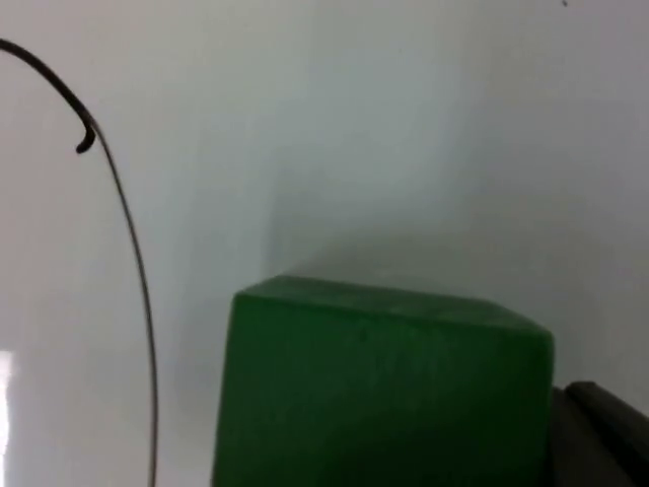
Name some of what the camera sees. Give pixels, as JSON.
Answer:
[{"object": "green cube", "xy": [381, 390]}]

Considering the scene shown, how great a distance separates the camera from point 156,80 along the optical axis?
0.497ft

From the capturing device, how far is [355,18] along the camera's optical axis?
0.481ft

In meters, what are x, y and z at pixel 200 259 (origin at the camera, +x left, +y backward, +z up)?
(0.030, -0.151, 0.000)

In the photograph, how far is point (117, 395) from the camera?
0.501 ft

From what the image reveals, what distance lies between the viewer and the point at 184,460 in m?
0.151

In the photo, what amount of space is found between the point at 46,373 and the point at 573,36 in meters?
0.149

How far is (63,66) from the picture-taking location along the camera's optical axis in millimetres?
154

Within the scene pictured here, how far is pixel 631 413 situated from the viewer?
0.341 feet

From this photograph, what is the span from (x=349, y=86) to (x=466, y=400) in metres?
0.084

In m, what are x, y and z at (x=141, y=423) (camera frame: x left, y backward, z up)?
(0.045, -0.152, -0.040)

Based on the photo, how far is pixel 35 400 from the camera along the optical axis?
155mm

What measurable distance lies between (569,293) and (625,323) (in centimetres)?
1.4

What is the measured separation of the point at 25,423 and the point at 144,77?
0.091m

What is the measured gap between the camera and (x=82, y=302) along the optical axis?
154 millimetres
